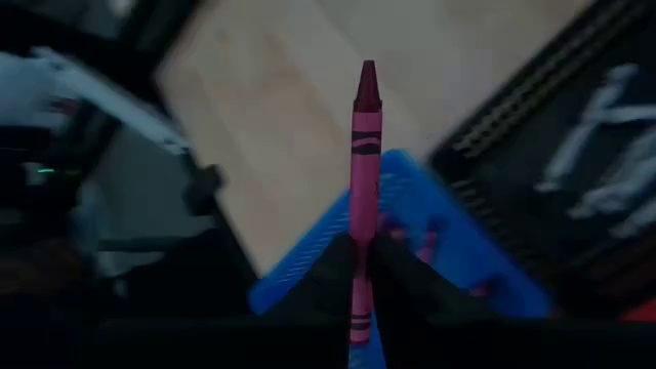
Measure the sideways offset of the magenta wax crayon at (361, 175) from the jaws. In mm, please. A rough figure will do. Looks like 3 mm to the left.
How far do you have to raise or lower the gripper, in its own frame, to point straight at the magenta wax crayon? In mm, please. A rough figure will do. Jog 27 mm up.
